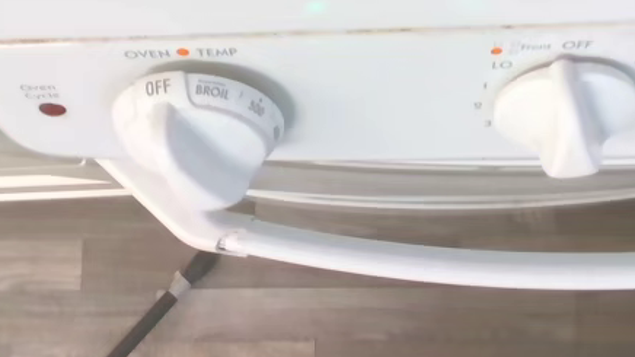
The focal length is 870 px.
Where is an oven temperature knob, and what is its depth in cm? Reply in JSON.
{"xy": [195, 134], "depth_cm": 30.4}
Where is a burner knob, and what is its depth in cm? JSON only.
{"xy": [568, 117], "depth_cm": 28.9}
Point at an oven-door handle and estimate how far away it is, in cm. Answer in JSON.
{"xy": [520, 258], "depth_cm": 39.8}
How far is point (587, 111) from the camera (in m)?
0.299
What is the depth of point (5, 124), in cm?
32.7
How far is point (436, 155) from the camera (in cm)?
35.2
